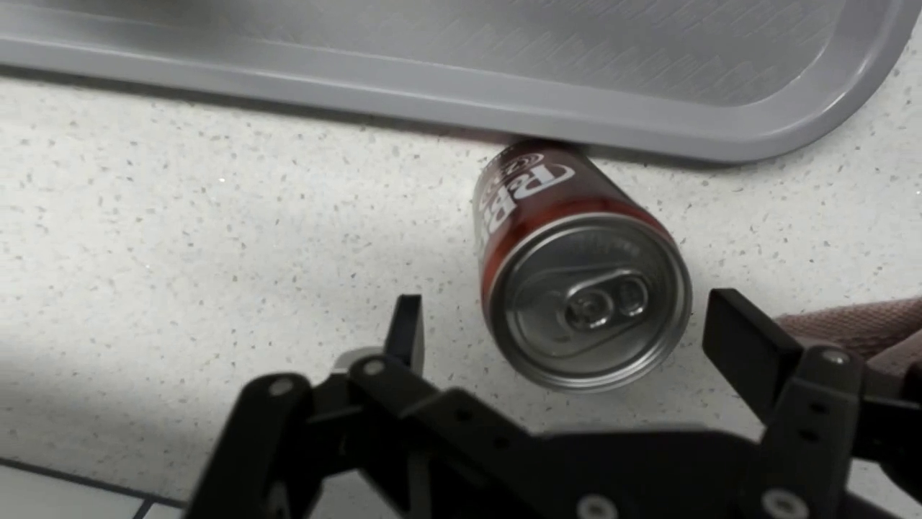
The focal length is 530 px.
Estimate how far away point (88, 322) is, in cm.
25.6
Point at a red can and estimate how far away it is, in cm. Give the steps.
Location: (584, 271)
Endpoints: (480, 273), (681, 255)
Size in pixels = sqrt((681 - 480)**2 + (273 - 255)**2) = 202 px
Actual size ~ 5.2 cm
Distance from the camera = focal length * actual size / size in pixels = 530 * 5.2 / 202 = 13.6 cm
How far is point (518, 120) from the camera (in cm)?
20.6
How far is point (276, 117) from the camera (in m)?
0.221
